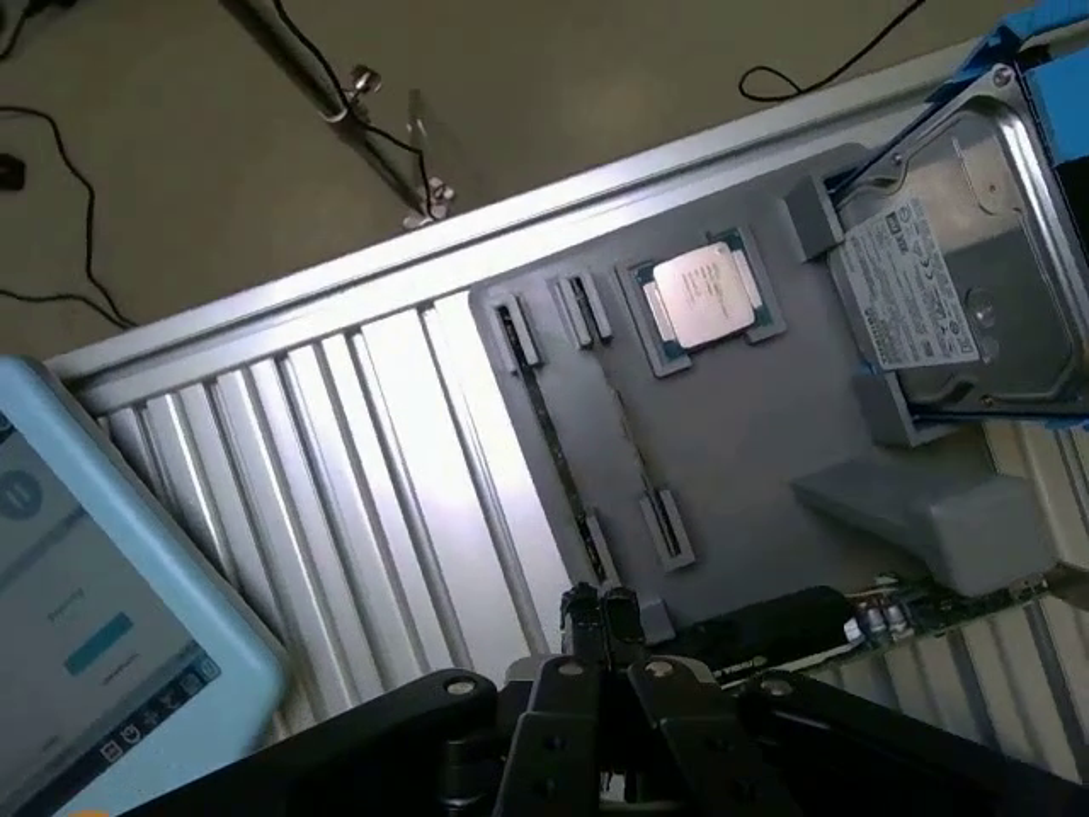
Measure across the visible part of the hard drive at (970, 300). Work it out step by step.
Physical size: about 9.9 cm
Opposite edges: (910, 131), (1012, 414)
Size in pixels = sqrt((1012 - 910)^2 + (414 - 131)^2) = 301 px
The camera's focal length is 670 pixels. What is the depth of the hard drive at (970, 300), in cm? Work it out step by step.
Distance = focal length * physical size / size in pixels = 670 * 9.9 / 301 = 22.0 cm
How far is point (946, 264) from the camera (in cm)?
21.9
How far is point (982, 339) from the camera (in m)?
0.214
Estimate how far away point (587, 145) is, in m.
1.164
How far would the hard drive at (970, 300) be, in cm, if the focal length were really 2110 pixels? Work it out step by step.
Distance = focal length * physical size / size in pixels = 2110 * 9.9 / 301 = 69.4 cm
